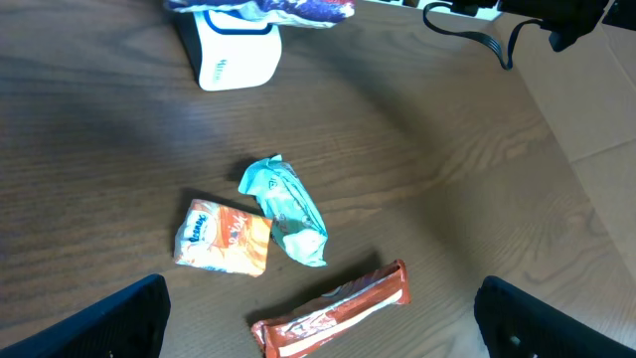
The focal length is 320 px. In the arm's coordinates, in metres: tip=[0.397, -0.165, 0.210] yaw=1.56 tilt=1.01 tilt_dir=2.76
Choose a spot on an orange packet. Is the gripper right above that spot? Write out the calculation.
Orange packet: at (222, 240)
Going straight down, the gripper lands at: (185, 320)
Gap right in the image ≈ 0.012 m
Gap up in the image ≈ 0.061 m
Image right, in the arm's axes = (cos(yaw), sin(yaw)) = (cos(1.56), sin(1.56)) = (0.011, 1.000)
Image up, in the arm's axes = (-sin(yaw), cos(yaw)) = (-1.000, 0.011)
Move = gap right × image right + gap up × image up = 0.012 × (0.011, 1.000) + 0.061 × (-1.000, 0.011) = (-0.061, 0.013) m
New position = tip + move = (0.397, -0.165) + (-0.061, 0.013) = (0.336, -0.152) m
Distance to move = √((-0.061)² + 0.013²) = 0.062 m
Lined up (within 0.02 m)? 0.062 ≥ 0.02, so no
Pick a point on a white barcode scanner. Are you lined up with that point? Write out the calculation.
White barcode scanner: at (233, 45)
Going straight down, the gripper lands at: (185, 320)
Gap right in the image ≈ -0.014 m (measured in the arm's xy plane; from this camera angle, the point appears right of the landing spot)
Gap up in the image ≈ 0.243 m
Image right, in the arm's axes = (cos(yaw), sin(yaw)) = (cos(1.56), sin(1.56)) = (0.011, 1.000)
Image up, in the arm's axes = (-sin(yaw), cos(yaw)) = (-1.000, 0.011)
Move = gap right × image right + gap up × image up = -0.014 × (0.011, 1.000) + 0.243 × (-1.000, 0.011) = (-0.243, -0.011) m
New position = tip + move = (0.397, -0.165) + (-0.243, -0.011) = (0.154, -0.176) m
Distance to move = √((-0.243)² + (-0.011)²) = 0.243 m
Lined up (within 0.02 m)? 0.243 ≥ 0.02, so no
